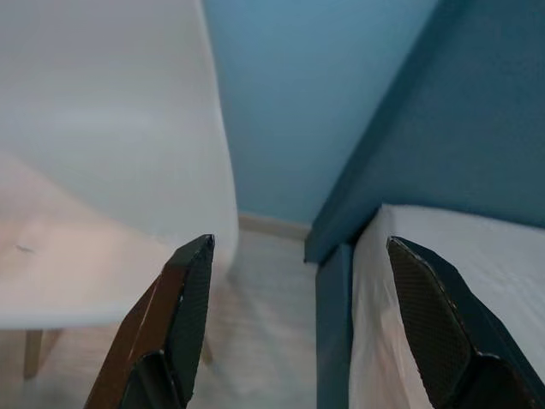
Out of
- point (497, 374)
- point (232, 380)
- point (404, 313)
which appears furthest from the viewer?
point (232, 380)

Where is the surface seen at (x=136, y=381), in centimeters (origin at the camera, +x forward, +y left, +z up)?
(6.6, 2.6, -3.3)

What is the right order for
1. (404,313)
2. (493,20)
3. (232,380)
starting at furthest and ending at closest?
(232,380) > (493,20) > (404,313)

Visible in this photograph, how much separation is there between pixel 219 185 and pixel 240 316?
44.1 centimetres

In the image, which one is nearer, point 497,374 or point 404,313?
point 497,374

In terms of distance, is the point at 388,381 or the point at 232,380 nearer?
the point at 388,381

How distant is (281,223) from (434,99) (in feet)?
1.920

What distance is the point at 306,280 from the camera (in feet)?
3.206

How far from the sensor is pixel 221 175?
0.570 m

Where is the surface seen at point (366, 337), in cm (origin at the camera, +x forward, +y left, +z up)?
(61.9, -16.7, -23.6)

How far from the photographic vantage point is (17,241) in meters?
0.478

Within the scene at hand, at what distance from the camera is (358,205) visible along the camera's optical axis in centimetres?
77.6

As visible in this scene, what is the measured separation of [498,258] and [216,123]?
1.812 ft

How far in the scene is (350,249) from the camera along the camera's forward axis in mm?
853

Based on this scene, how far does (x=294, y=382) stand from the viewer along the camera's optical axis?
0.817 meters

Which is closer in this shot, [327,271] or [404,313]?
[404,313]

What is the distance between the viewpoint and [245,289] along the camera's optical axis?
0.921 meters

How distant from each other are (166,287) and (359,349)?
64.3 centimetres

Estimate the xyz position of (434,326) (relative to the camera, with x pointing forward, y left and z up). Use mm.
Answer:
(82, -38, -29)

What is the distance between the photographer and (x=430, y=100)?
0.493 metres

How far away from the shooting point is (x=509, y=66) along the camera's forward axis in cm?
43.7

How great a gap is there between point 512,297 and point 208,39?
2.074 ft

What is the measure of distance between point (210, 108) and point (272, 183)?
318mm
